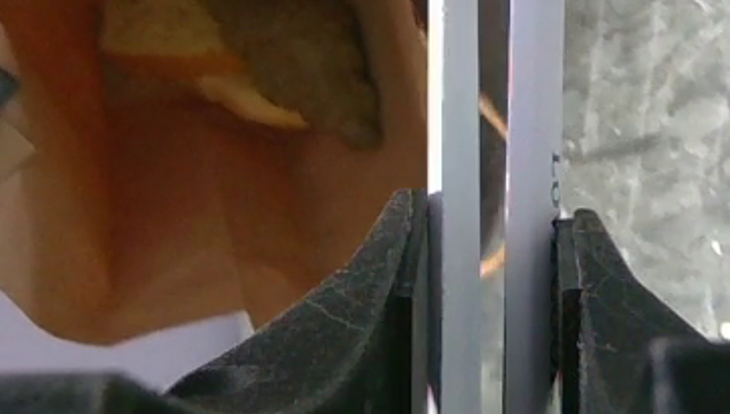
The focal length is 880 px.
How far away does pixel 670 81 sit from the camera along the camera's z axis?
0.281 metres

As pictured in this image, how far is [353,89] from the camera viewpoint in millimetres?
471

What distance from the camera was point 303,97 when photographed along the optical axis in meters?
0.479

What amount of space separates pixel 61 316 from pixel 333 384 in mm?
335

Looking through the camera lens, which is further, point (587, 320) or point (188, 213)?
point (188, 213)

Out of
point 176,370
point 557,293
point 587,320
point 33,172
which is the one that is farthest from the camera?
point 176,370

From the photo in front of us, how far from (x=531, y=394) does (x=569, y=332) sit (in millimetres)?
20

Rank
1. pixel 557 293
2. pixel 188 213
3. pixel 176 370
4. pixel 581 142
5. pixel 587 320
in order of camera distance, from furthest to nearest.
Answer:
1. pixel 176 370
2. pixel 188 213
3. pixel 581 142
4. pixel 557 293
5. pixel 587 320

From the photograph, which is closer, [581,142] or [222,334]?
[581,142]

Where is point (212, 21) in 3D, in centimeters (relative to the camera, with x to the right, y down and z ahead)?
(-8.2, -10.3, 50.1)

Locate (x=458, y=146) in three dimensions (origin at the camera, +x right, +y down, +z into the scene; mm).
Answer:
(15, -10, 140)

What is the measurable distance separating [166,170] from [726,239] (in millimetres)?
297

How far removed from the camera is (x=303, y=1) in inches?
19.40

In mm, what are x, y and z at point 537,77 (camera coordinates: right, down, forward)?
(27, -20, 135)

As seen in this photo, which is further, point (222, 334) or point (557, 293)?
point (222, 334)

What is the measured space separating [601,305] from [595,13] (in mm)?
234

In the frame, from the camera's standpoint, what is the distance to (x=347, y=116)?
473mm

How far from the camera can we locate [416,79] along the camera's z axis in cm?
41.5

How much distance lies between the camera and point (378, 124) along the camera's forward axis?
0.473m

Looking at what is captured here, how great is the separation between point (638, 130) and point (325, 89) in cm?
21.0

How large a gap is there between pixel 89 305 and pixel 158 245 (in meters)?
0.044

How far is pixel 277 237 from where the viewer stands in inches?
18.27

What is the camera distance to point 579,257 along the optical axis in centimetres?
11.5
